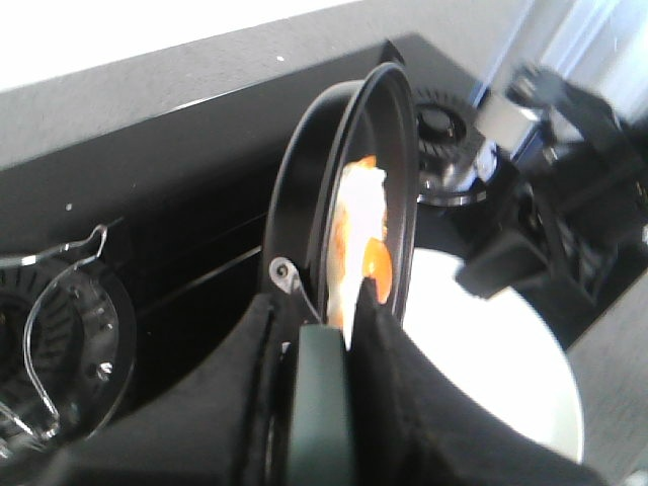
range to pixel (241, 80)	0.587 meters
range to pixel (530, 216)	0.294 meters
range to pixel (234, 88)	0.575 meters
range to pixel (513, 239)	0.300 meters
range to pixel (608, 365)	0.421 meters
range to pixel (600, 167)	0.259 meters
true distance pixel (608, 365) to pixel (458, 404)	0.421 meters
